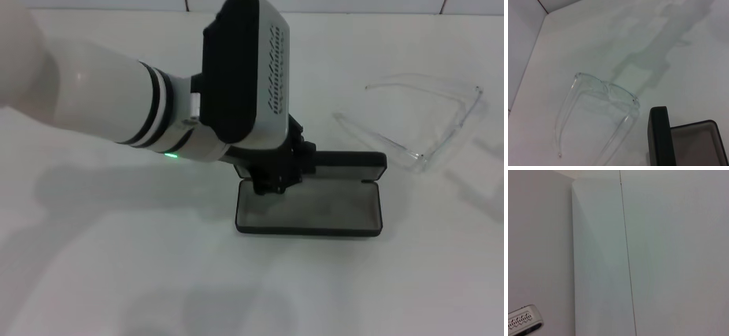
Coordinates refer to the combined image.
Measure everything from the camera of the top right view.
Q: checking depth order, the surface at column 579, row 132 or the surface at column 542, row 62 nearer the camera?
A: The surface at column 579, row 132.
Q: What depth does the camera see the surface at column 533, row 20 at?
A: 66.1 cm.
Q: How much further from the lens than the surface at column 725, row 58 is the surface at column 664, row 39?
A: 8.1 cm.
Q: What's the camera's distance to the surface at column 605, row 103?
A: 39.0 cm.
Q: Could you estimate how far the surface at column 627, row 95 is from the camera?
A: 38.2 cm.
